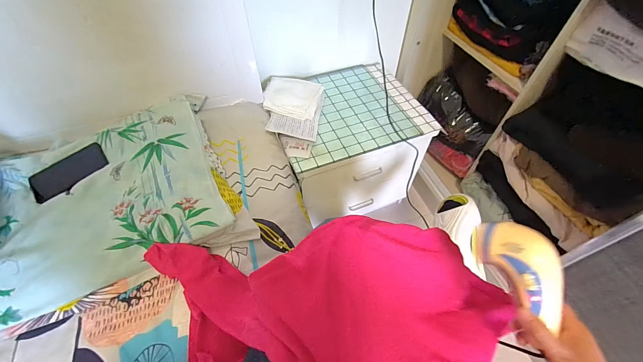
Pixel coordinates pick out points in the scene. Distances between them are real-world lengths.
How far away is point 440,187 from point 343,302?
1.019 m

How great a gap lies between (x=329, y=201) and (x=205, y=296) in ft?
1.772

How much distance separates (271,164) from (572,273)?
2.696 feet

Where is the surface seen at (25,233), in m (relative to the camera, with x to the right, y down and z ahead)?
(-0.603, 0.106, 0.564)

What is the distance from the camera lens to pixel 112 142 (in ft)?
2.196

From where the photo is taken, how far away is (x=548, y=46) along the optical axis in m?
0.738

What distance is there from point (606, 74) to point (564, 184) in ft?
0.904

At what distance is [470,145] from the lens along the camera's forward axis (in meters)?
1.088

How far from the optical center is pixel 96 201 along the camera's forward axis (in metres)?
0.598

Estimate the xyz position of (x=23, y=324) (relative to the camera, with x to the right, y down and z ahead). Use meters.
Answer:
(-0.557, 0.268, 0.517)

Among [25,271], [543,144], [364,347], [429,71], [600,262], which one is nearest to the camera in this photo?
[364,347]

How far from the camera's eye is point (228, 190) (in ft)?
2.187

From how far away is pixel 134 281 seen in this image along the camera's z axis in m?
0.564

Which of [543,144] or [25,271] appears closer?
[25,271]

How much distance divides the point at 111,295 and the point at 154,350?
0.159 metres

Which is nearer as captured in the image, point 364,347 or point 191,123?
point 364,347

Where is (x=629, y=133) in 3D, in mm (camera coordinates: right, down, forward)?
(697, -107, 627)

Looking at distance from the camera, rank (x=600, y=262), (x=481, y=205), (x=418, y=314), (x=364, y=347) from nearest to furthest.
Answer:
(x=364, y=347)
(x=418, y=314)
(x=600, y=262)
(x=481, y=205)

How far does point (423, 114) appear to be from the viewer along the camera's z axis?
0.897 m

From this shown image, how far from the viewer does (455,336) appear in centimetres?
41.8

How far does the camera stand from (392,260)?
0.376 m

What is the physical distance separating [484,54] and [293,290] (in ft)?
3.256

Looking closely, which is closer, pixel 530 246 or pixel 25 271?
pixel 530 246
